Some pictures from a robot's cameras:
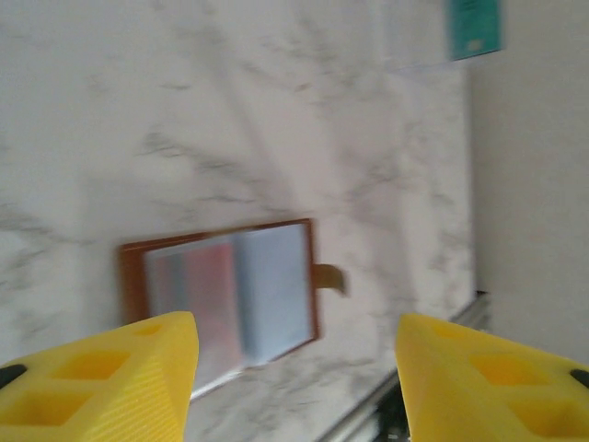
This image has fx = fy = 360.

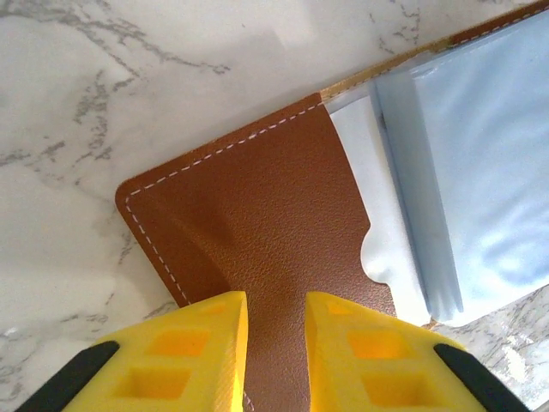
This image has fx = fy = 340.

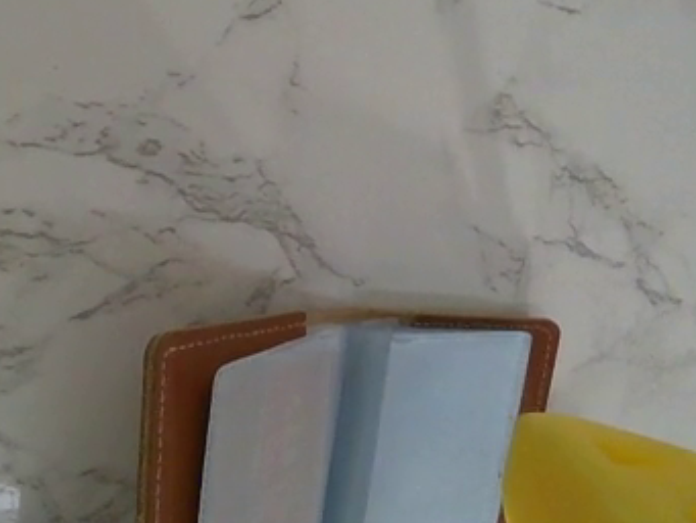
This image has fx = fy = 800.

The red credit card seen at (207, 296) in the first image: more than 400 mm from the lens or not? no
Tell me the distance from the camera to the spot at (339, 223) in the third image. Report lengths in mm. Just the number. 210
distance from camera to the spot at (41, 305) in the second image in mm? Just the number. 77
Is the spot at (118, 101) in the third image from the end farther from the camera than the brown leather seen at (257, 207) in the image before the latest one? yes
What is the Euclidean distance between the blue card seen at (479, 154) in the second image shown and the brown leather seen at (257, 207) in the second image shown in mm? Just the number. 69
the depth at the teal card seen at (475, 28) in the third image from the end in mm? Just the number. 401
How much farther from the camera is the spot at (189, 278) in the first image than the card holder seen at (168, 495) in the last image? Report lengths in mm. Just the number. 65
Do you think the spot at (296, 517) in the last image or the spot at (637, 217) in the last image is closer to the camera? spot at (296, 517) in the last image
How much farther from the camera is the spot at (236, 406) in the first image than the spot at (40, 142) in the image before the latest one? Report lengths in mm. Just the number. 186
